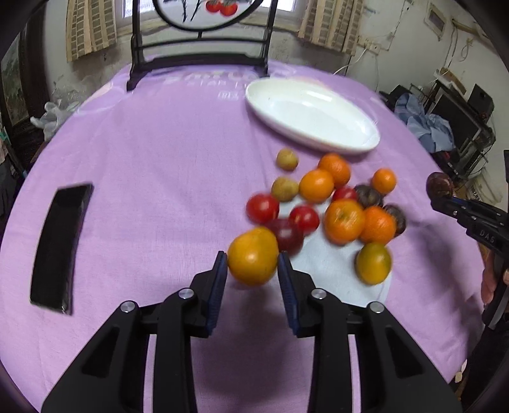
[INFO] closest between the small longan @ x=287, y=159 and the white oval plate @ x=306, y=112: the small longan
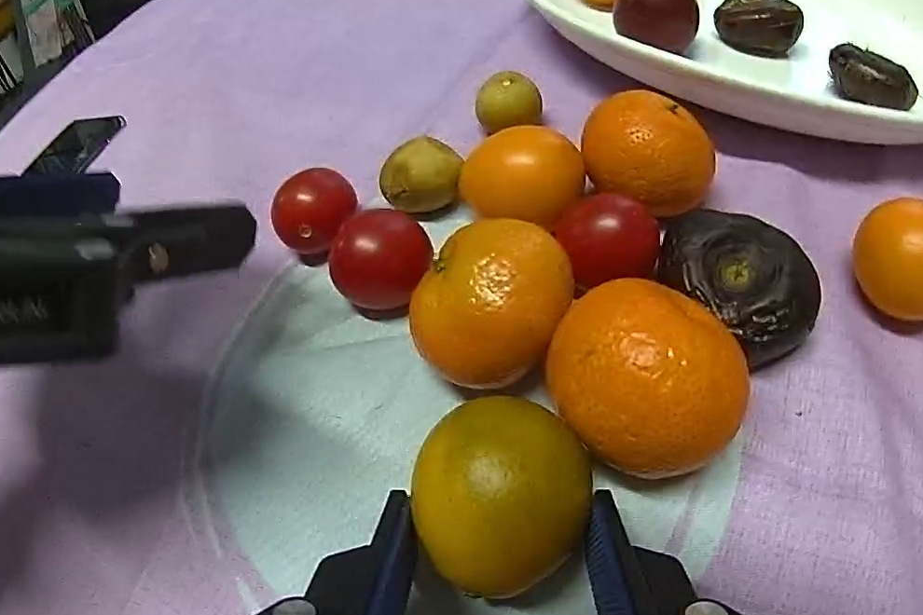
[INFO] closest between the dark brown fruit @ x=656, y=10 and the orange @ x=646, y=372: the orange
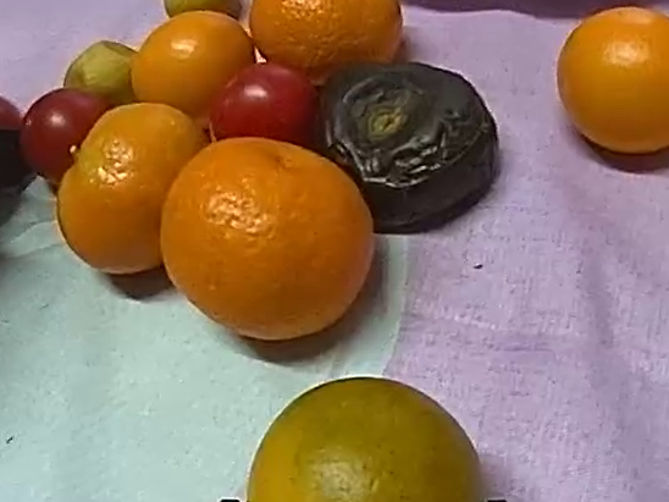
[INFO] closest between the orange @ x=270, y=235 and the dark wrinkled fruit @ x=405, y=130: the orange
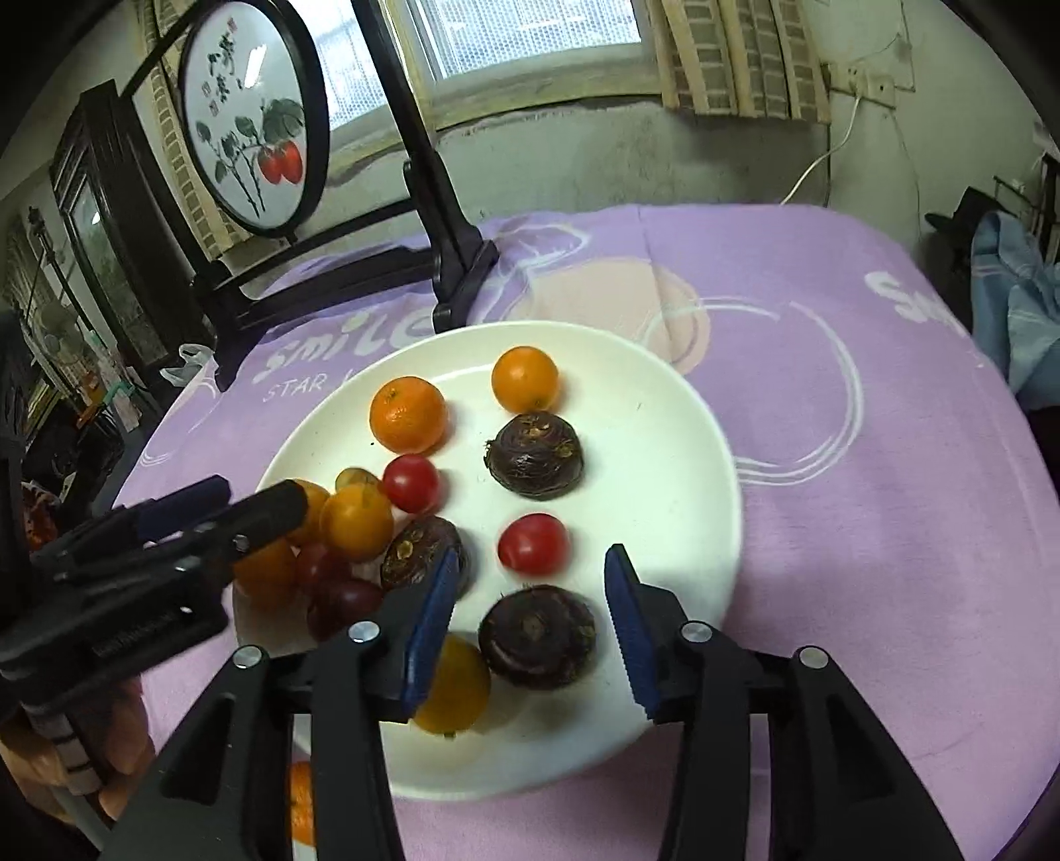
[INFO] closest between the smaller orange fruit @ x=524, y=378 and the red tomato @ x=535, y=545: the red tomato
